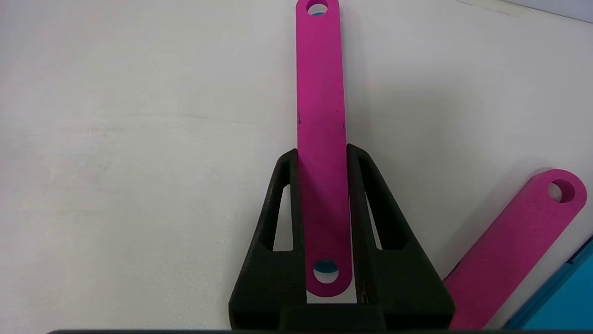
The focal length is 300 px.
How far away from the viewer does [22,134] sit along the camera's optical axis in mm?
155

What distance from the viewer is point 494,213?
0.396 ft

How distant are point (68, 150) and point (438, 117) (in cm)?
17.8

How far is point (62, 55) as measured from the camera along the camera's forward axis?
162mm

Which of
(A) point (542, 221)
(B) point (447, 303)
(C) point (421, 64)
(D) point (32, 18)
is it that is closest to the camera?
(B) point (447, 303)

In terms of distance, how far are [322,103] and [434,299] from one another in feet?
0.271

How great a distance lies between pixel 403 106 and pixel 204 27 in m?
0.108

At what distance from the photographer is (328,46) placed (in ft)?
0.422

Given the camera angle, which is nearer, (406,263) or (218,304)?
(406,263)

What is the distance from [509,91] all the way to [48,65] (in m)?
0.230

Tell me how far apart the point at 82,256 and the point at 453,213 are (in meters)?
0.165

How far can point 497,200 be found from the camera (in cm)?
12.2

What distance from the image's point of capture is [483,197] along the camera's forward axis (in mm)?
123

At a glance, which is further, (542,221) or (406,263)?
(542,221)

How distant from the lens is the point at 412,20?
14.1cm

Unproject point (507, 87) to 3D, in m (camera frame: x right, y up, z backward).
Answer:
(0.091, 0.036, -0.130)

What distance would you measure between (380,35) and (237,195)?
100 mm

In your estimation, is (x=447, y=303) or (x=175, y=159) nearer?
(x=447, y=303)

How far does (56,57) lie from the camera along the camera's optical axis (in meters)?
0.163

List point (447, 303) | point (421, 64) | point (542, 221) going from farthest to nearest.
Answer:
point (421, 64) > point (542, 221) > point (447, 303)

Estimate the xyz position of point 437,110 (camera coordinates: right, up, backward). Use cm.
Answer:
(6.1, 2.6, -13.2)

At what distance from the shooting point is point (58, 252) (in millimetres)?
140

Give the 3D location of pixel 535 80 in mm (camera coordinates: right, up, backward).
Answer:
(102, 39, -129)
